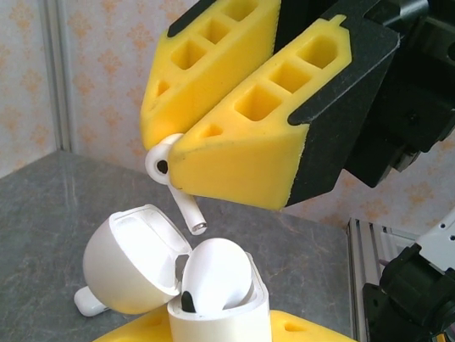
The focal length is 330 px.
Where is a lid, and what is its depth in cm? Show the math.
Location: (134, 249)
Edges: (100, 225), (171, 297)
Span in pixels = sqrt((171 - 100)^2 + (297 - 225)^2) = 101 px
Real span: about 1.9 cm
Depth = focal length * real span / span in pixels = 330 * 1.9 / 101 = 6.2 cm
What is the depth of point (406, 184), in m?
0.678
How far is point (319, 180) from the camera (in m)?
0.108
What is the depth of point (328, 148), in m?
0.097
